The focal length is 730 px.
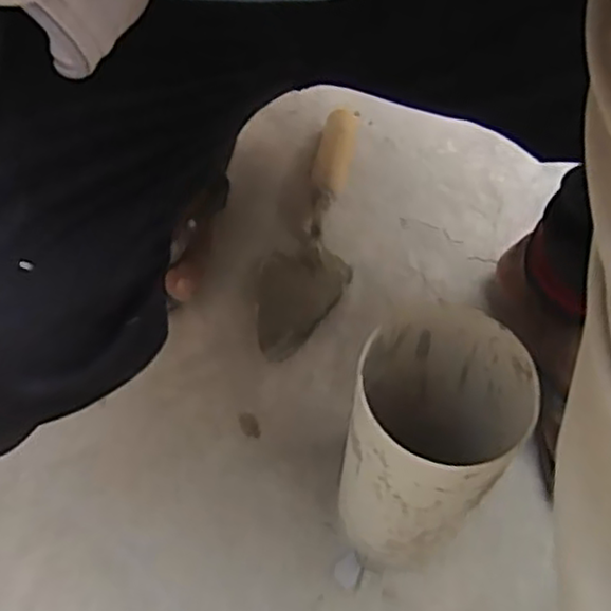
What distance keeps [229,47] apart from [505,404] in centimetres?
24.9

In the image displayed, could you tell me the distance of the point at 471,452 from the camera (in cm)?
47.3

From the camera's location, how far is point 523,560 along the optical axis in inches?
21.41

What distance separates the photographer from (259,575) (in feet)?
1.781

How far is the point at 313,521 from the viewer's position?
1.843 ft

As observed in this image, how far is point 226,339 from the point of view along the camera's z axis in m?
0.640

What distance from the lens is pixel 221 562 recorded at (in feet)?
1.796

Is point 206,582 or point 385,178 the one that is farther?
point 385,178

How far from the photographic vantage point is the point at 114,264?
1.000 ft

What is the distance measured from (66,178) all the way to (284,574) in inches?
14.28

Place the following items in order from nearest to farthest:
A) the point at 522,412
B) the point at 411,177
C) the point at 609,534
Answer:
the point at 609,534 → the point at 522,412 → the point at 411,177

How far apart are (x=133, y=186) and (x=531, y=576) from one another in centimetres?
40.5

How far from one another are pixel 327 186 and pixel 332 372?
0.179 meters

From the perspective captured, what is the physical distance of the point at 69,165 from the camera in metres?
0.290

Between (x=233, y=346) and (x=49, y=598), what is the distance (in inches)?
9.12

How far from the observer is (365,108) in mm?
789

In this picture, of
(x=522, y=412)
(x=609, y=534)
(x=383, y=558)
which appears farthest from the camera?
(x=383, y=558)

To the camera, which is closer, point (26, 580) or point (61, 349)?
point (61, 349)

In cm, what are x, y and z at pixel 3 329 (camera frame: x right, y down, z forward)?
(-10.4, 0.8, 25.4)

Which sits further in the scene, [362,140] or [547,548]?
[362,140]

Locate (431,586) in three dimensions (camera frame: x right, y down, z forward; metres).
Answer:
(0.090, 0.198, 0.536)

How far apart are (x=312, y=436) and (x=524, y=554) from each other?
7.07 inches

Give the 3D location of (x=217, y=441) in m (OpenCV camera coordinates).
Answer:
(-0.071, 0.108, 0.599)
